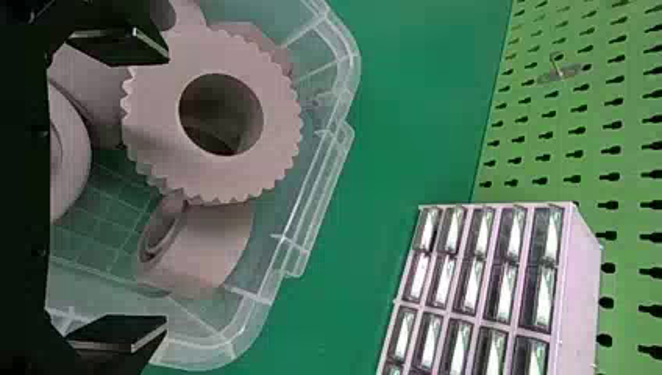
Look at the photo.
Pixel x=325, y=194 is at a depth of 269 mm.
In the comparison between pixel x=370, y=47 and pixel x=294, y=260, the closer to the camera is pixel x=294, y=260.
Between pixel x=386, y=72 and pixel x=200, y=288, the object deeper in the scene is pixel x=386, y=72.
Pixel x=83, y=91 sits 201 mm from the camera.
